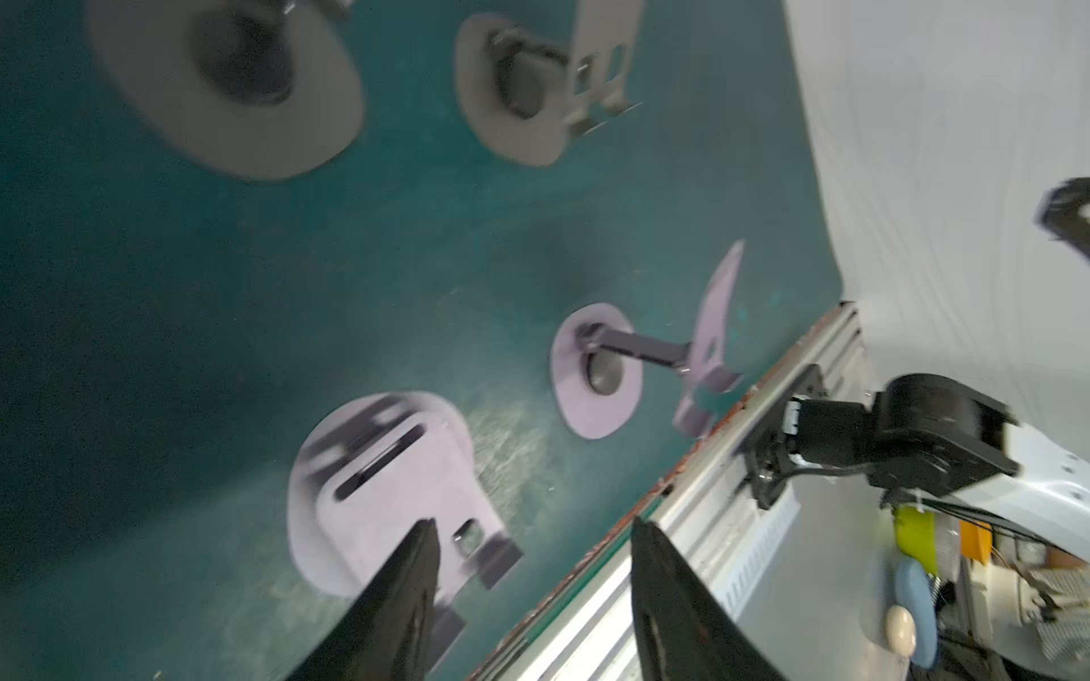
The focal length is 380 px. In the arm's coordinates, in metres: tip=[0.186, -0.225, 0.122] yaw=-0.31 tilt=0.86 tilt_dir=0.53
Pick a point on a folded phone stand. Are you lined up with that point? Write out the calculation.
Folded phone stand: at (389, 471)
Going straight down, the gripper lands at: (412, 475)
Error right in the image ≈ -0.009 m
Error up in the image ≈ 0.003 m
Image right, in the arm's axes = (cos(yaw), sin(yaw)) = (cos(-0.31), sin(-0.31)) = (0.952, -0.305)
Image up, in the arm's axes = (-sin(yaw), cos(yaw)) = (0.305, 0.952)
Move = error right × image right + error up × image up = -0.009 × (0.952, -0.305) + 0.003 × (0.305, 0.952) = (-0.008, 0.006) m
Target = tip + move = (0.186, -0.225) + (-0.008, 0.006) = (0.178, -0.219) m
Distance to move = √((-0.008)² + 0.006²) = 0.010 m
Lined up (within 0.02 m)? 0.010 < 0.02, so yes
